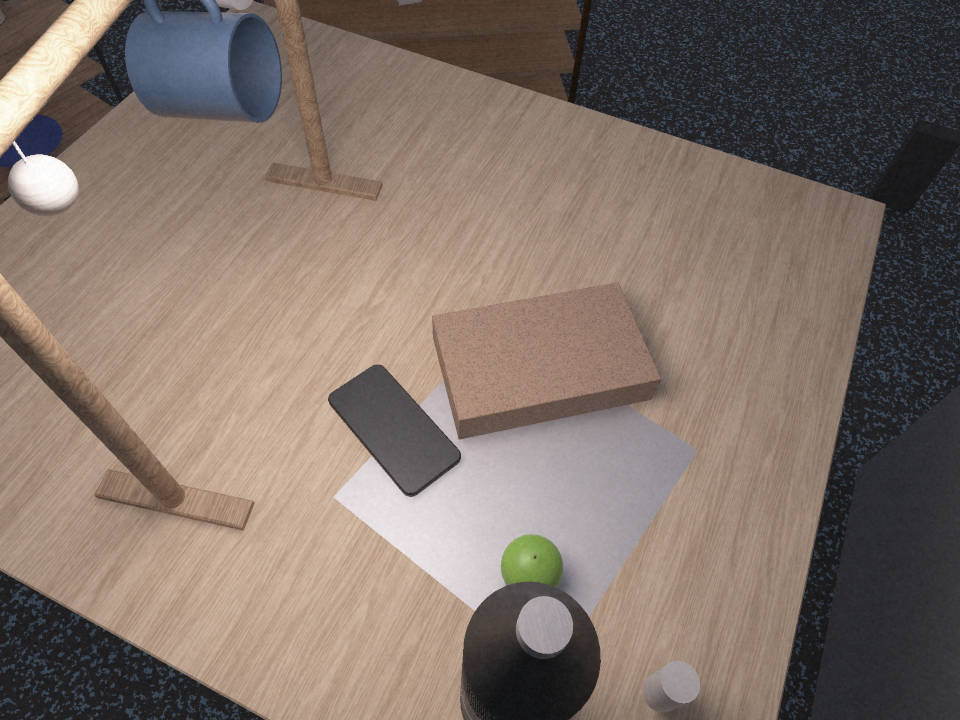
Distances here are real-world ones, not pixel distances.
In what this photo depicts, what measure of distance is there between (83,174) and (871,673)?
1400mm

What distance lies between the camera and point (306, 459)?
2.517 feet

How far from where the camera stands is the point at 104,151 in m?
1.011

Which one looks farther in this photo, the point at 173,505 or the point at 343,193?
the point at 343,193

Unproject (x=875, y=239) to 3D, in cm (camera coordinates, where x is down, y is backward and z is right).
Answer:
(-16.5, -96.8, 54.2)

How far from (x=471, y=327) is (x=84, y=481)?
1.458ft

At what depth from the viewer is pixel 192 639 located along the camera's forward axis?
2.184 ft

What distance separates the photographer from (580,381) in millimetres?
775

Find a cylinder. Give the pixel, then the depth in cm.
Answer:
[671,687], 59.3 cm

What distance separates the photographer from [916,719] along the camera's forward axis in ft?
3.118

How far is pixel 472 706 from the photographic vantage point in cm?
49.2

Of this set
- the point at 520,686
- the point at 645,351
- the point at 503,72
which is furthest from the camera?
the point at 503,72

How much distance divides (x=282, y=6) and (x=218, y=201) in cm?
30.2

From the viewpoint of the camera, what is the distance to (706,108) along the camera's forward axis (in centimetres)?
216.4

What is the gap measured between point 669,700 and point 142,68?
698mm

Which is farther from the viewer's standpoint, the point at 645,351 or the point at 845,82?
the point at 845,82

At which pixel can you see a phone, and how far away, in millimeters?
(394, 430), 780 millimeters

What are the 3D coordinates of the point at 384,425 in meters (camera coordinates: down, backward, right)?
(0.073, -0.783, -0.106)

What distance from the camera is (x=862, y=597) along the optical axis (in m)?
1.257
